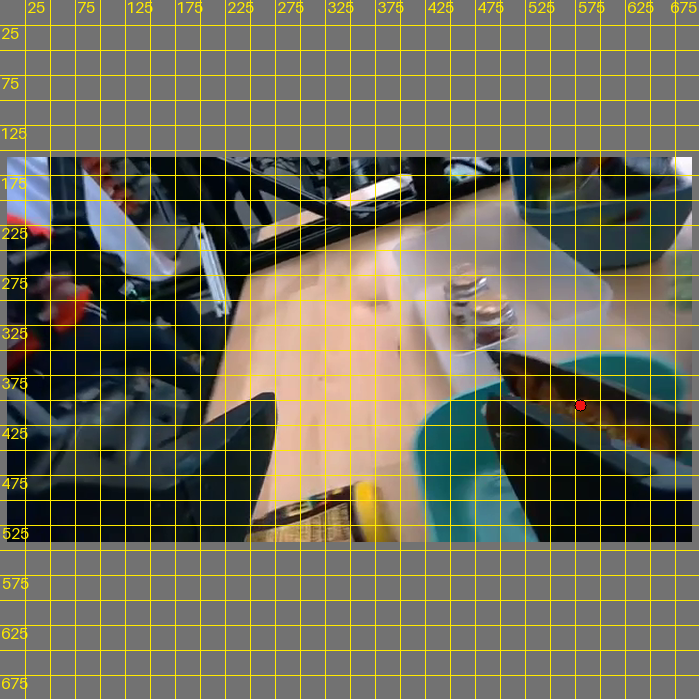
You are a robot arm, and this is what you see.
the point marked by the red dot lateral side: right
